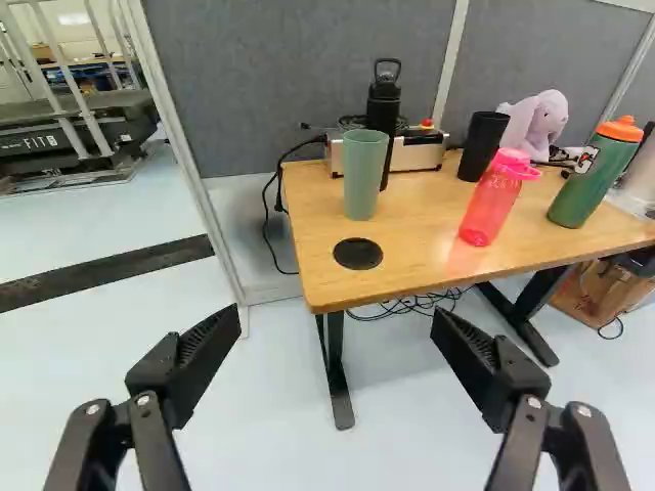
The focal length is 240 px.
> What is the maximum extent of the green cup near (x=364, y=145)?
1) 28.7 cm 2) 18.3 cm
2) 18.3 cm
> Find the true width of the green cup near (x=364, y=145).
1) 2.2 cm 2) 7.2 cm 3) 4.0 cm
2) 7.2 cm
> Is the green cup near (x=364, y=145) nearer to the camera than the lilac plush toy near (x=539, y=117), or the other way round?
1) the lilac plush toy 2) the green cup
2) the green cup
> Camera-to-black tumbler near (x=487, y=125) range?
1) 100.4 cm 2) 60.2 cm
2) 60.2 cm
